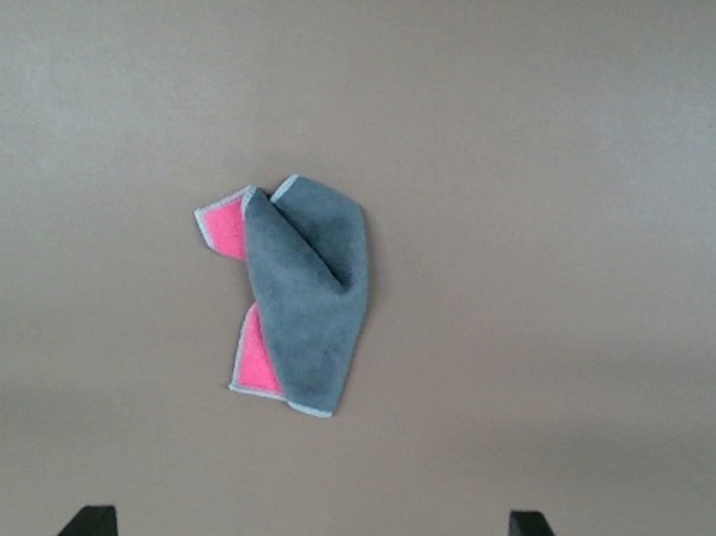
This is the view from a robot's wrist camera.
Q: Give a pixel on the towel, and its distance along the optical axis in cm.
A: x=294, y=299, 55.8 cm
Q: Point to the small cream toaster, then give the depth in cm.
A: This photo doesn't show any small cream toaster.
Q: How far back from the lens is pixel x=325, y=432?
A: approximately 59.9 cm
